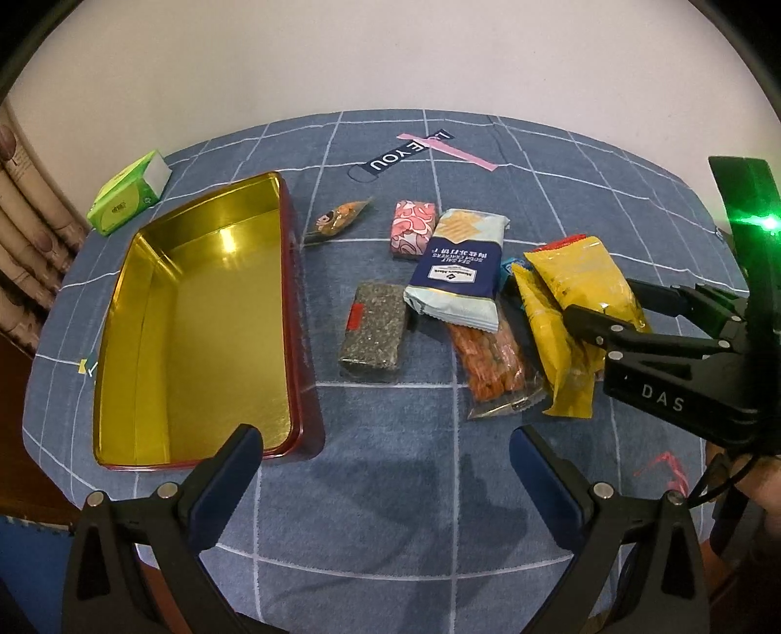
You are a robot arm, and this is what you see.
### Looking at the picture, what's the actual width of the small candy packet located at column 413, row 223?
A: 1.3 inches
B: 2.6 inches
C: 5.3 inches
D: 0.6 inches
A

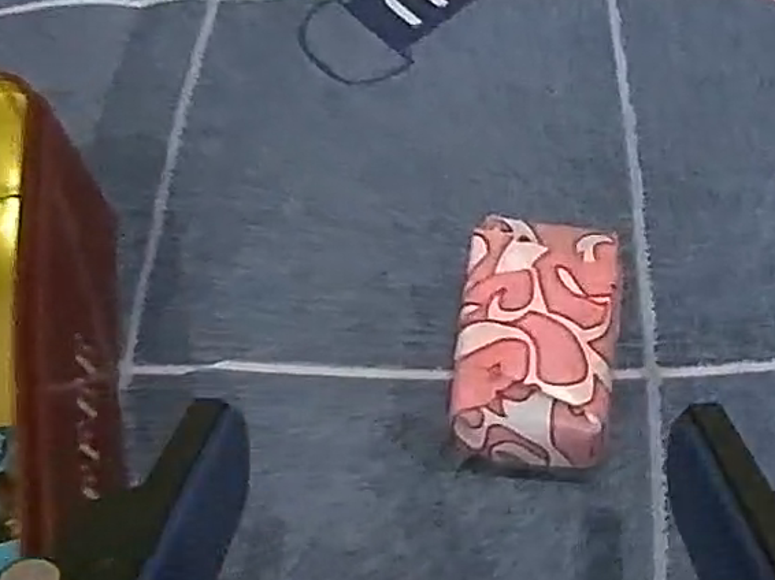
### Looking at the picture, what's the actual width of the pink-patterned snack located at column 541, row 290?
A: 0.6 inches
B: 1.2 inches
B

